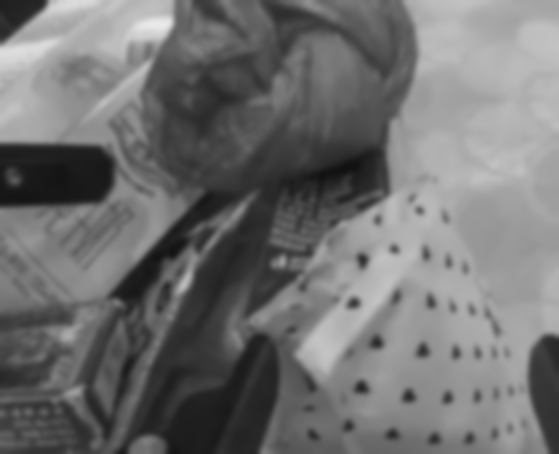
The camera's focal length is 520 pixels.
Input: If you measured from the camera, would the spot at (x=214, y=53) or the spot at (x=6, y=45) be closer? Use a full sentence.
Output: Comparing the spot at (x=214, y=53) with the spot at (x=6, y=45), the nearer to the camera is the spot at (x=214, y=53).
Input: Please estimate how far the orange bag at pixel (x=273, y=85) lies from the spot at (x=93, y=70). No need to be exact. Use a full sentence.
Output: A string stretched from the orange bag at pixel (x=273, y=85) to the spot at (x=93, y=70) would measure 176 mm.
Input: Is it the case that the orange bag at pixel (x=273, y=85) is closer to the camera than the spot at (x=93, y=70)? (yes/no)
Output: yes
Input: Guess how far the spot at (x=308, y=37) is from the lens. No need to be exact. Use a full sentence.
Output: Looking through the camera, the spot at (x=308, y=37) is about 153 mm away.
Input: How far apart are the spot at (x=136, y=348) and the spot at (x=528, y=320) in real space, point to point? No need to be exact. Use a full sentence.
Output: From the spot at (x=136, y=348) to the spot at (x=528, y=320) it is 130 mm.
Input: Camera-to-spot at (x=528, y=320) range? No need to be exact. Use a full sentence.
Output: The camera sees the spot at (x=528, y=320) at a depth of 163 mm.
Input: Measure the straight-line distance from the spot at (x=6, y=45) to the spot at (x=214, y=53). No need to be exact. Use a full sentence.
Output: Measured in 3D, the distance from the spot at (x=6, y=45) to the spot at (x=214, y=53) is 520 mm.
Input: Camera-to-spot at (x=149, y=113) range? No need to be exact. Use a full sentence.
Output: The spot at (x=149, y=113) appears at a camera distance of 163 mm.
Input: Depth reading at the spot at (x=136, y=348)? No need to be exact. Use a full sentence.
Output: In this image, the depth of the spot at (x=136, y=348) is roughly 153 mm.
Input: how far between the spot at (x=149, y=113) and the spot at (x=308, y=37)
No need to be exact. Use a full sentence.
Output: As the crow flies, the spot at (x=149, y=113) to the spot at (x=308, y=37) is 56 mm.
